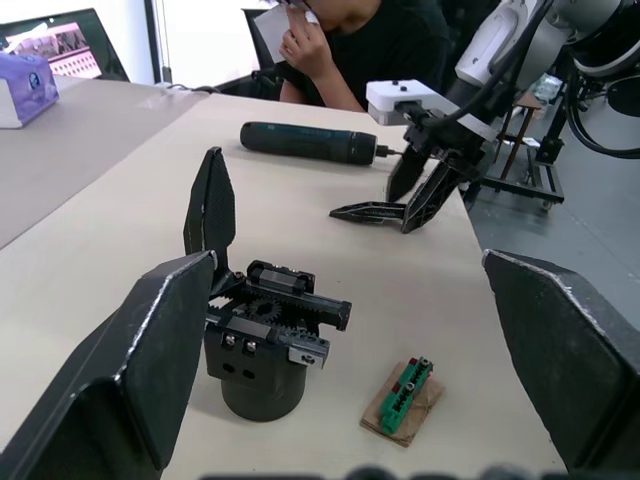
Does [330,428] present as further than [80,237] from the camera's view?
No

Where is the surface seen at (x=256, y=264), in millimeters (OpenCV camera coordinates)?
(-33, 15, 211)

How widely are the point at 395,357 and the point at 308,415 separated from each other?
68mm

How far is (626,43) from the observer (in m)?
0.287

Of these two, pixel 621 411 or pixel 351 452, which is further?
pixel 351 452

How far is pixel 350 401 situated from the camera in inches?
8.77

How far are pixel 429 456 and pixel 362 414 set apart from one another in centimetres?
3.9

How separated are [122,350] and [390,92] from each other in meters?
0.304

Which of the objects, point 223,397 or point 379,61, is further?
point 379,61

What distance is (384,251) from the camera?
346 millimetres

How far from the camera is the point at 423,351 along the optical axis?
0.255m

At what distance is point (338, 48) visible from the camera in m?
0.896

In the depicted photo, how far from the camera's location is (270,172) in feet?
1.500

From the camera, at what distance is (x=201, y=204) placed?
0.550 feet

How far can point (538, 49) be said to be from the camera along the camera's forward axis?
0.300 m

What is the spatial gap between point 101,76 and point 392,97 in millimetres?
930

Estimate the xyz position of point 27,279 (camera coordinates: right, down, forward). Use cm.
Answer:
(-20.9, 3.2, 28.4)

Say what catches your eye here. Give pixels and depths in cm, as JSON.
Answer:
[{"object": "person", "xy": [350, 51], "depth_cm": 89.0}]
